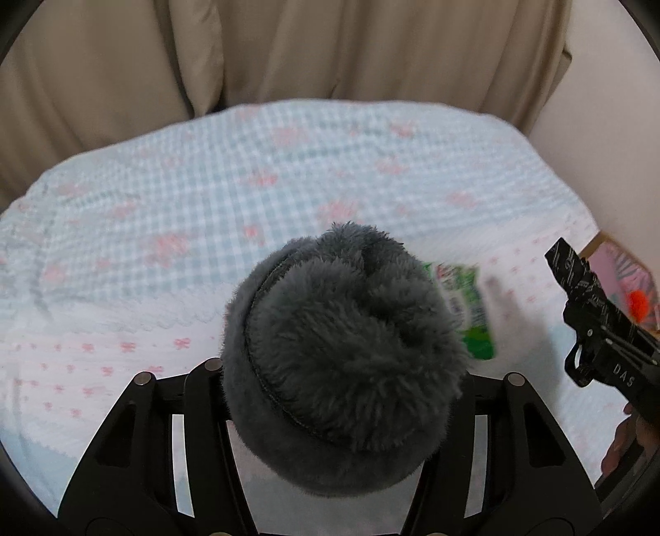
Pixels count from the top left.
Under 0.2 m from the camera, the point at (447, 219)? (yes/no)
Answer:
no
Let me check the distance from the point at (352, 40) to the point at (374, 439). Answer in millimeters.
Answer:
660 mm
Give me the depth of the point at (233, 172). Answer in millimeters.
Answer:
313 mm
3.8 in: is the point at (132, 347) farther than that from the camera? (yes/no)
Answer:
yes
